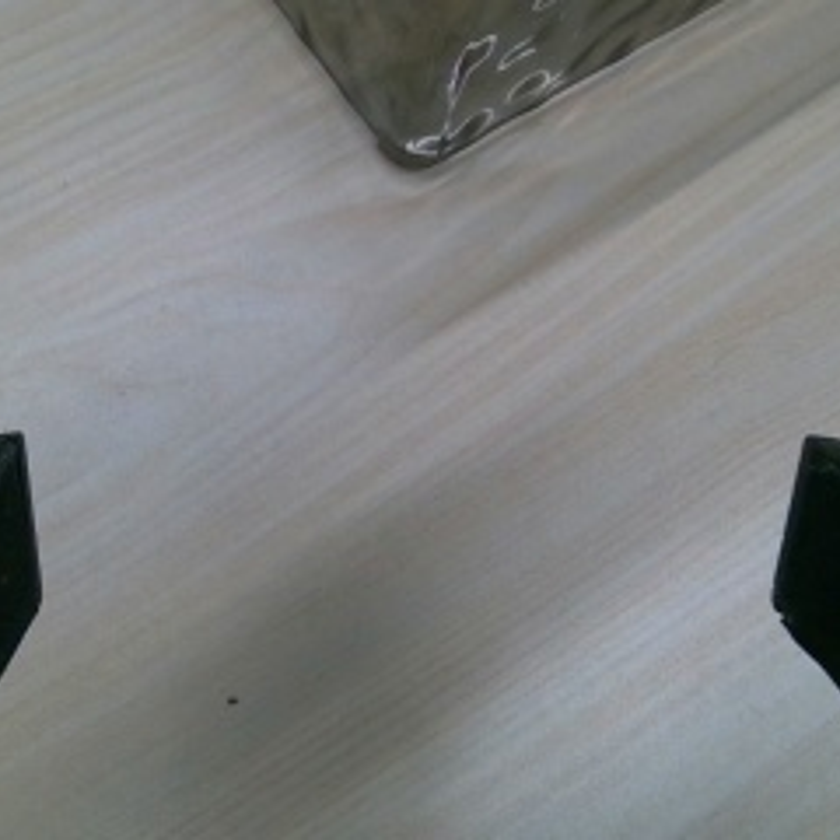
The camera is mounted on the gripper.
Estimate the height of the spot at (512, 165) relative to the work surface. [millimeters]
About 0 millimetres

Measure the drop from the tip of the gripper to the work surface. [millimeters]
About 50 millimetres

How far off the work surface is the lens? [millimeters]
About 161 millimetres

